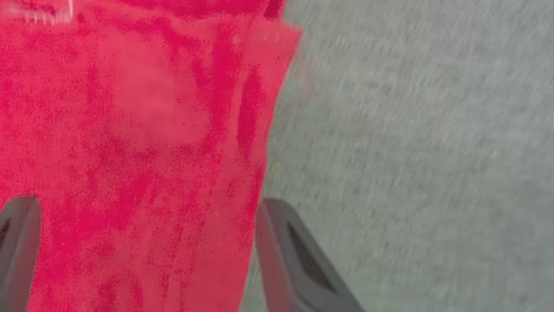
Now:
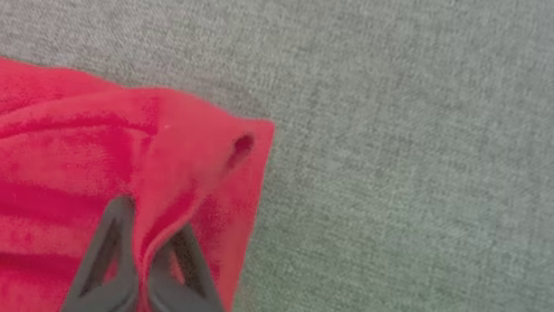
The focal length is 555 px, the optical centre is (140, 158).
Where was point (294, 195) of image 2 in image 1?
out of view
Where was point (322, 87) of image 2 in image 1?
out of view
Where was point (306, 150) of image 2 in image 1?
out of view
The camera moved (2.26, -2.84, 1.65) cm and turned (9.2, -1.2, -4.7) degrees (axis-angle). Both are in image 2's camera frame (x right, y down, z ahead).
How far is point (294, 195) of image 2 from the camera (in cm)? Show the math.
Match in image 1: out of view, so can't triangulate
Depth by eye ≈ 13.6 cm
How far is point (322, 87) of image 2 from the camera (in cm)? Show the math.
Match in image 1: out of view, so can't triangulate
Depth by eye ≈ 14.3 cm
